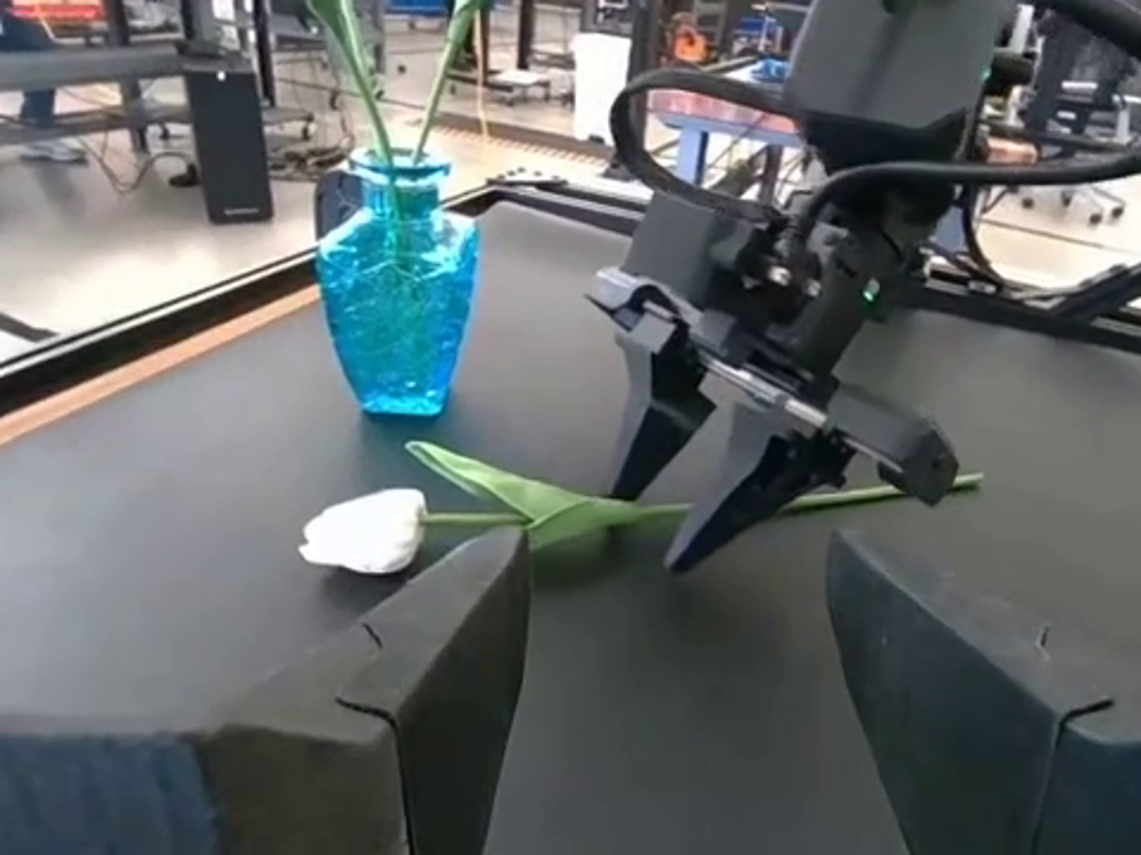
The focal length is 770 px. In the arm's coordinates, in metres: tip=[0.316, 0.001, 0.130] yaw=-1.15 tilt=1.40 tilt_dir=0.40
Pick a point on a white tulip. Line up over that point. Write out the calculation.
White tulip: at (367, 533)
Where the gripper would land: below the picture
Offset right in the picture: about -0.096 m
Offset up in the picture: about 0.156 m
Picture right, in the arm's axes = (cos(yaw), sin(yaw)) = (cos(-1.15), sin(-1.15)) = (0.408, -0.913)
Picture up, in the arm's axes = (-sin(yaw), cos(yaw)) = (0.913, 0.408)
Move = offset right * picture right + offset up * picture up = -0.096 * (0.408, -0.913) + 0.156 * (0.913, 0.408) = (0.103, 0.151) m
Goal = tip + move = (0.316, 0.001) + (0.103, 0.151) = (0.419, 0.152) m
Distance to move = sqrt(0.103^2 + 0.151^2) = 0.183 m
Lined up before moving (within 0.02 m)? 0.183 >= 0.02, so no
